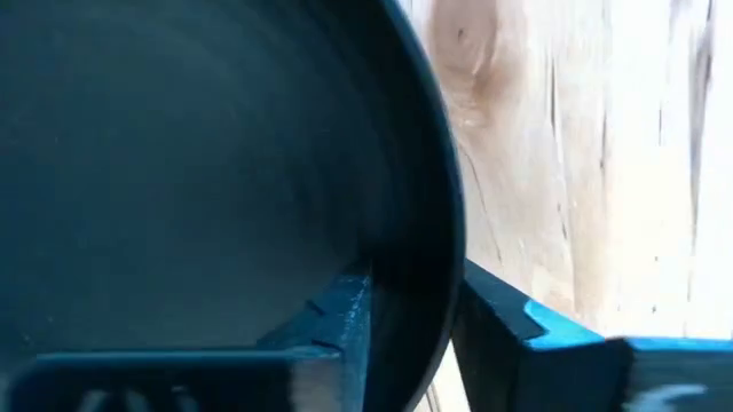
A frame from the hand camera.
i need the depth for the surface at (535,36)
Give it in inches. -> 3.6 inches
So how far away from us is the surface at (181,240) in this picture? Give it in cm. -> 11.5 centimetres
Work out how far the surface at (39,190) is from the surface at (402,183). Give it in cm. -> 11.0 centimetres
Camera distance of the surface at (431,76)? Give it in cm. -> 8.7 centimetres
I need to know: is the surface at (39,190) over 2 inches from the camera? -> Yes
